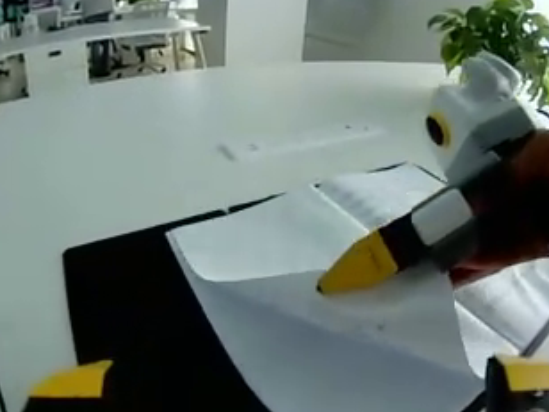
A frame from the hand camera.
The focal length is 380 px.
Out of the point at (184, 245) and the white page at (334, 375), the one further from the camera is the point at (184, 245).
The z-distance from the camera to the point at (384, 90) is 95.2 cm.
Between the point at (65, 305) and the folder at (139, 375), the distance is 10.3 cm.
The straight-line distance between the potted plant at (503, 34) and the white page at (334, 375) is 88.1 cm.
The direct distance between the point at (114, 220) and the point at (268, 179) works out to 19.9 cm.
